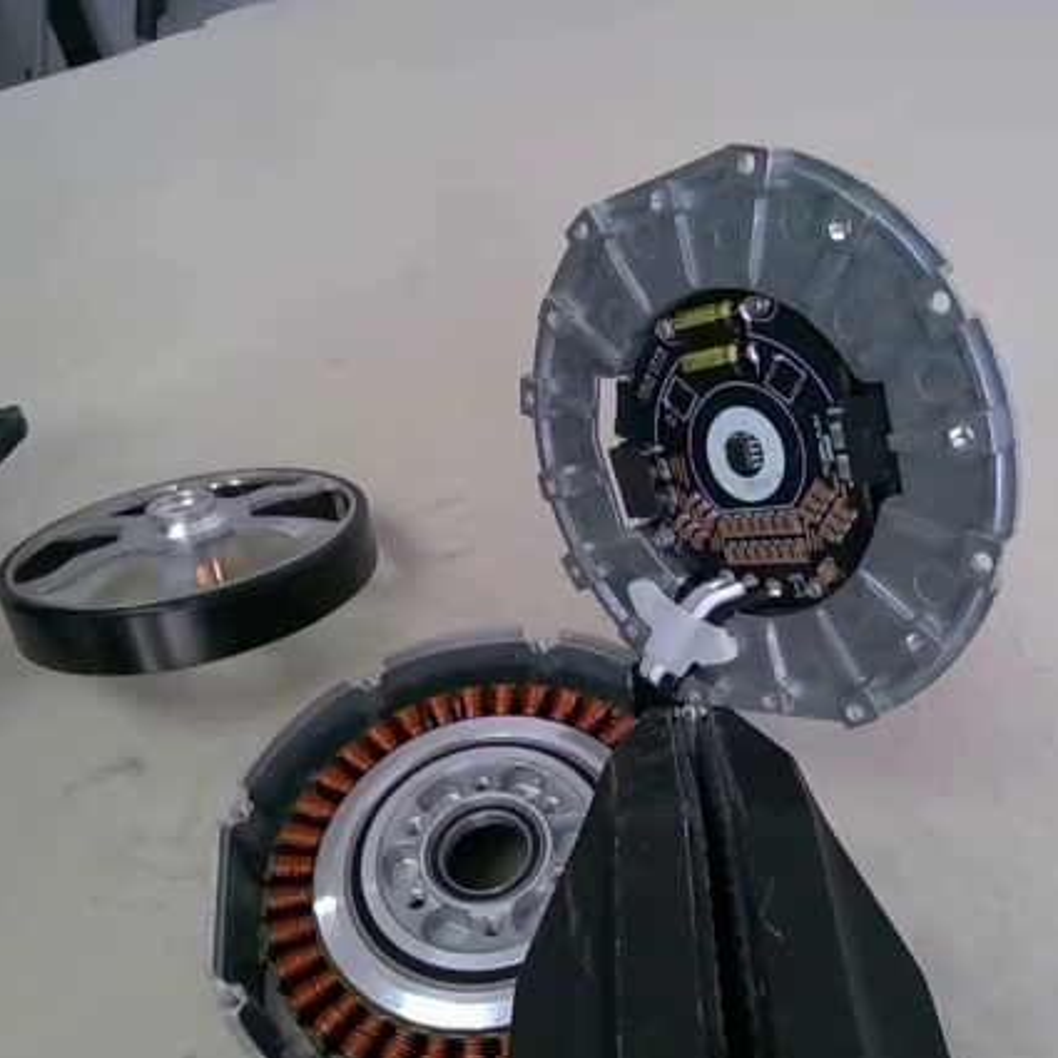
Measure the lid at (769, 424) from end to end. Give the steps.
Actual size ≈ 8.5 cm
Endpoints: (689, 165), (861, 721)
Size in pixels = √((861 − 689)² + (721 − 165)²) = 582 px
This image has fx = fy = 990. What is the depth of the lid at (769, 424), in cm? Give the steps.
Distance = focal length × actual size / size in pixels = 990 × 8.5 / 582 = 14.5 cm
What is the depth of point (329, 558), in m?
0.213
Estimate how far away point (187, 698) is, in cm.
23.1
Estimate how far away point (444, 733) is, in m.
0.184
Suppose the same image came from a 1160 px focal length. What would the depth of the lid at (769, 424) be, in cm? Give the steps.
Distance = focal length × actual size / size in pixels = 1160 × 8.5 / 582 = 16.9 cm
